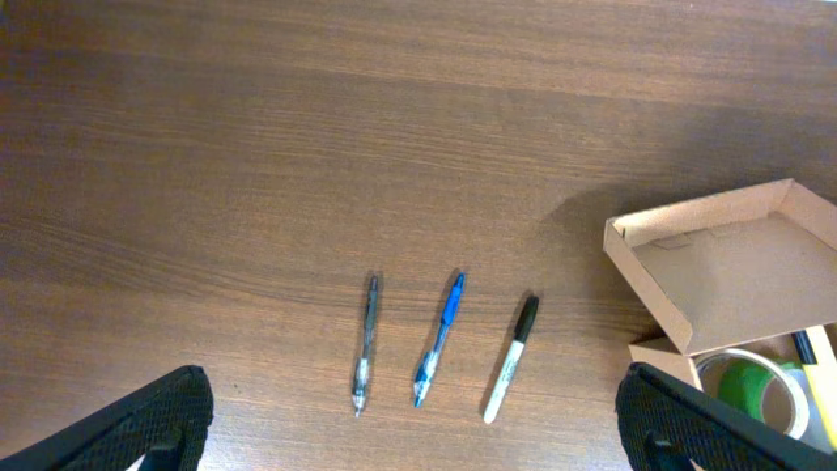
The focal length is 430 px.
(1) Sweeping the tape roll at (786, 381) away from the grey pen at (361, 368) means moving it which way in the image, left or right?
Solution: right
(2) Which vertical line of a 3x3 composition grid lies closer to the tape roll at (786, 381): left or right?
Solution: right
